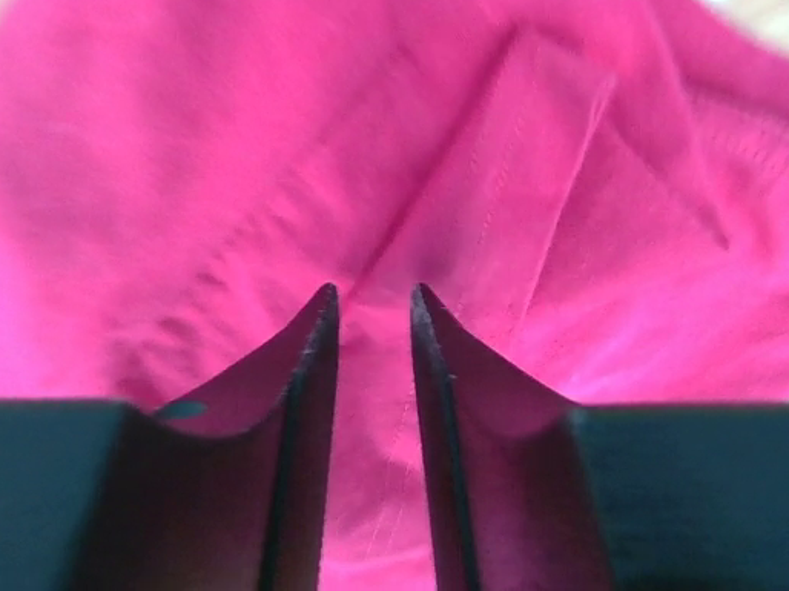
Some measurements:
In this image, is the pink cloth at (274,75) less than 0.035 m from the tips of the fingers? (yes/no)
no

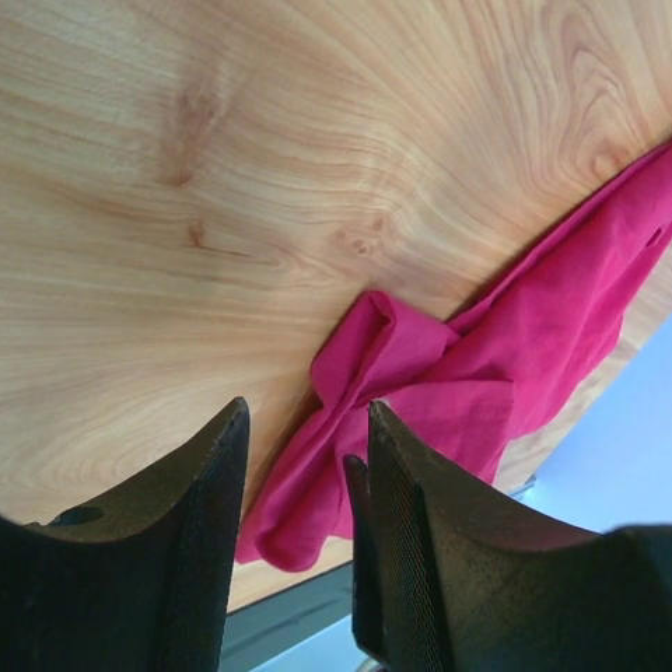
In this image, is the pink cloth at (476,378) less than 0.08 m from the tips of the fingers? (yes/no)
no

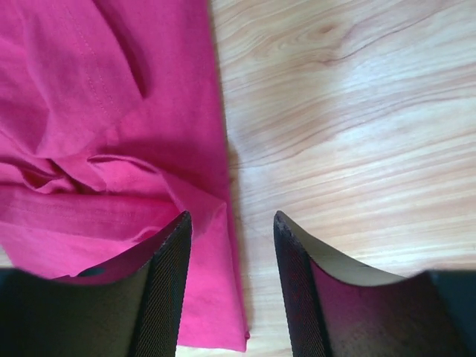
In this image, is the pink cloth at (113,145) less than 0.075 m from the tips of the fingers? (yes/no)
no

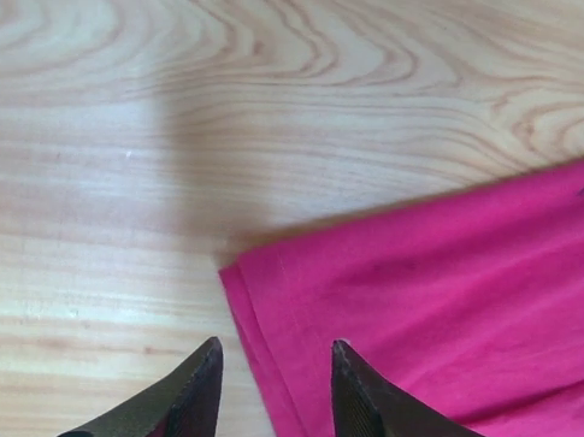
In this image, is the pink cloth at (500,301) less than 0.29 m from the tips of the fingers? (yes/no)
yes

